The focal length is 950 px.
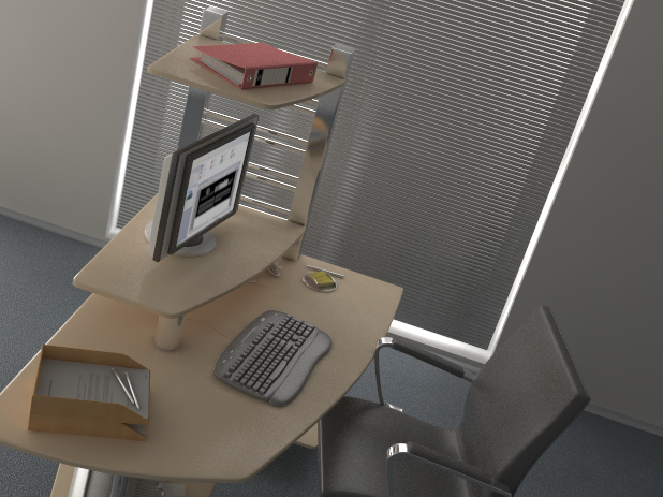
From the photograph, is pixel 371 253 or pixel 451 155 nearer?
pixel 451 155

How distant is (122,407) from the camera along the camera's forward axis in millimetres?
2475

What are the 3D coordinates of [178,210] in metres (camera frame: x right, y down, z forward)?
(-0.47, -0.12, 2.92)

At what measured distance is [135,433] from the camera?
253cm

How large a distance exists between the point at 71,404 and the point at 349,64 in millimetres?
1506

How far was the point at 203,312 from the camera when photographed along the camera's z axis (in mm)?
3152

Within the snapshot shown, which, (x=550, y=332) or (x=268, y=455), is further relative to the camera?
(x=550, y=332)

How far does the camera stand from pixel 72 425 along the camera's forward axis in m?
2.48

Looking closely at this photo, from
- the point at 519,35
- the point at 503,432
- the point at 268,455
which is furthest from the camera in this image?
the point at 519,35

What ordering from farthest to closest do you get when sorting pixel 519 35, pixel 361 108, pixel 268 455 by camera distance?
pixel 361 108
pixel 519 35
pixel 268 455

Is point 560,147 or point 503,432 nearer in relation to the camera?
point 503,432

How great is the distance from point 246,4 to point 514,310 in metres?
1.86

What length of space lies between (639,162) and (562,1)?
752 millimetres

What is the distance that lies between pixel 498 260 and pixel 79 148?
2073 mm

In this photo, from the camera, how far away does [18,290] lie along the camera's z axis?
4266 millimetres

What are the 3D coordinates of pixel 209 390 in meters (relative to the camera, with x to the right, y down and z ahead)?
(-0.36, 0.42, 2.81)

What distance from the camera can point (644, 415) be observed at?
4.56 m

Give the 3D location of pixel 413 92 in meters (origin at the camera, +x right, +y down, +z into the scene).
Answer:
(0.36, -0.69, 4.20)

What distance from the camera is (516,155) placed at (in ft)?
13.9

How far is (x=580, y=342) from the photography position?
447cm

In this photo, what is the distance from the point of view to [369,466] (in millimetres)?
2981

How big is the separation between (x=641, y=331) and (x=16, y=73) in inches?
124

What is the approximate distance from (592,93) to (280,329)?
6.07ft
